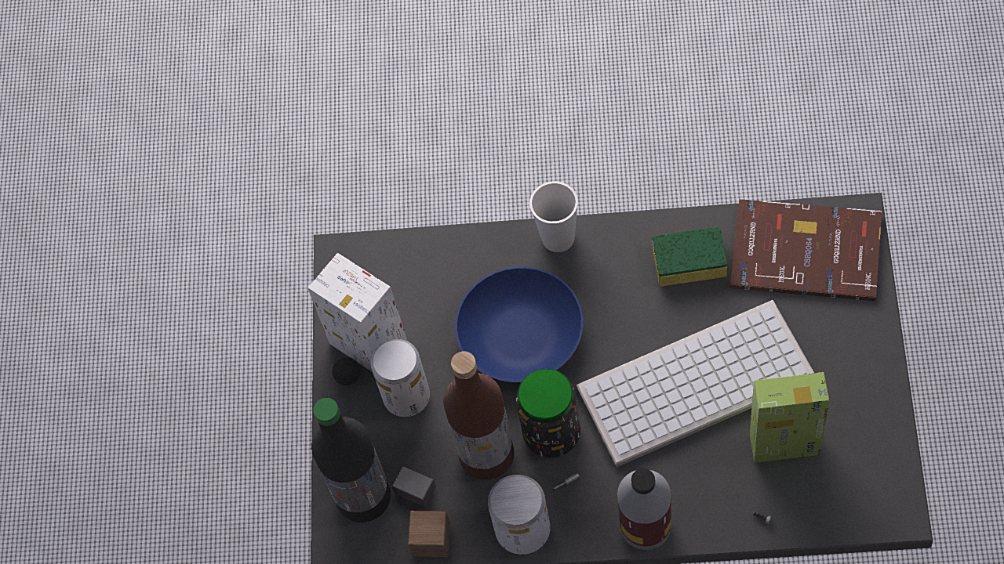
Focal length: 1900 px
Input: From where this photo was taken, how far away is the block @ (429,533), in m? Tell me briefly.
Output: It's about 2.50 metres away.
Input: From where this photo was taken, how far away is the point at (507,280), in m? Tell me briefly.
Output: About 2.69 metres.
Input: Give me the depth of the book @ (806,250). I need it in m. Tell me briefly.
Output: Approximately 2.68 metres.
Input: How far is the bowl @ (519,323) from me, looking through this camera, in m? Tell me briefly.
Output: Its depth is about 2.68 metres.
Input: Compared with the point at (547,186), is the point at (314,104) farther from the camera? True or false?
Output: True
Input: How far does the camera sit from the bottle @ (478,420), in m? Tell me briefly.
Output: Depth: 2.41 metres.
